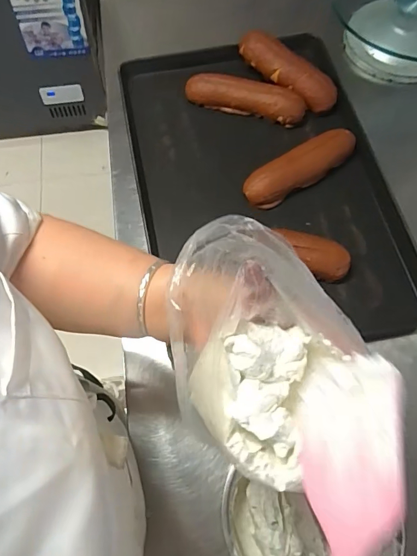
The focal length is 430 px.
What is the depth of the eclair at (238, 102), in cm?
77.3
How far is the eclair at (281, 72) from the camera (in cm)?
76.2
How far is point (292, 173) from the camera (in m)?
0.68
